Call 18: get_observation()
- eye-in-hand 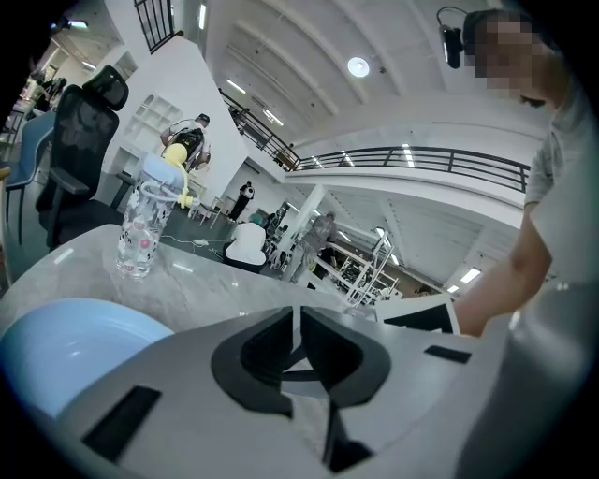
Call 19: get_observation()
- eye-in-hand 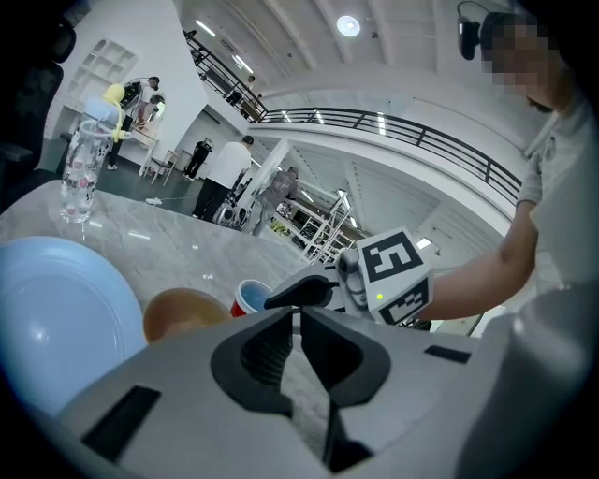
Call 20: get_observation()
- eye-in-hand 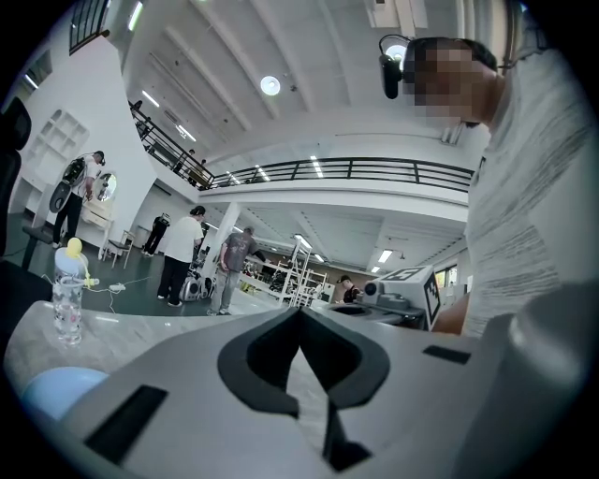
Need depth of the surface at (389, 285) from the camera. 0.5 ft
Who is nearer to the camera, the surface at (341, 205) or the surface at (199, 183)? the surface at (341, 205)
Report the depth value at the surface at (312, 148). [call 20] 17.0 ft
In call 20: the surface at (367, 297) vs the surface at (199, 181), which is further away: the surface at (199, 181)
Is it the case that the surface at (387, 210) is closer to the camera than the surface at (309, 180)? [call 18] yes
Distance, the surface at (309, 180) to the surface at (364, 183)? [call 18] 6.2 ft
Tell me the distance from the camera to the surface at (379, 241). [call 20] 10.6 ft
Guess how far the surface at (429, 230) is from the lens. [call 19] 8.6 ft
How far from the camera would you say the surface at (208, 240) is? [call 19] 1.3 ft
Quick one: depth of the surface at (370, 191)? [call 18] 7.9 ft
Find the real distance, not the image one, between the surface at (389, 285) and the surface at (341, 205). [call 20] 7.3 ft
